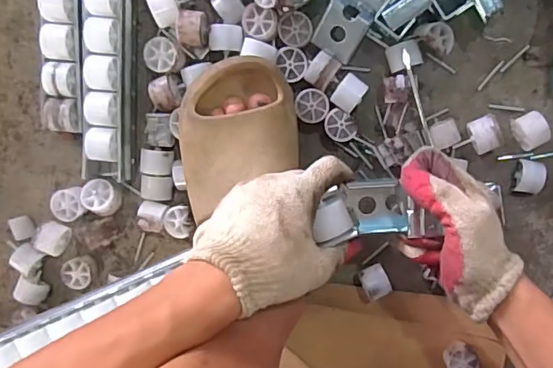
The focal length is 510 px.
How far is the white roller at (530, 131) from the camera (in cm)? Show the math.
Edges: (514, 139), (548, 121)
True size ≈ 3.9 cm
Apparent size = √((548 − 514)² + (139 − 121)²) = 38 px
Distance from the camera = focal length × true size / apparent size = 510 × 3.9 / 38 = 52.3 cm
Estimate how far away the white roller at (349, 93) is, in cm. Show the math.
Edges: (359, 78), (339, 109)
True size ≈ 3.8 cm
Apparent size = √((359 − 339)² + (109 − 78)²) = 37 px
Distance from the camera = focal length × true size / apparent size = 510 × 3.8 / 37 = 52.4 cm
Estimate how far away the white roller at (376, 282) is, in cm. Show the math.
Edges: (368, 266), (382, 298)
True size ≈ 3.8 cm
Apparent size = √((382 − 368)² + (298 − 266)²) = 35 px
Distance from the camera = focal length × true size / apparent size = 510 × 3.8 / 35 = 55.4 cm
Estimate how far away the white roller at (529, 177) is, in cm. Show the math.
Edges: (529, 159), (529, 196)
True size ≈ 3.9 cm
Apparent size = 196 − 159 = 37 px
Distance from the camera = focal length × true size / apparent size = 510 × 3.9 / 37 = 53.8 cm
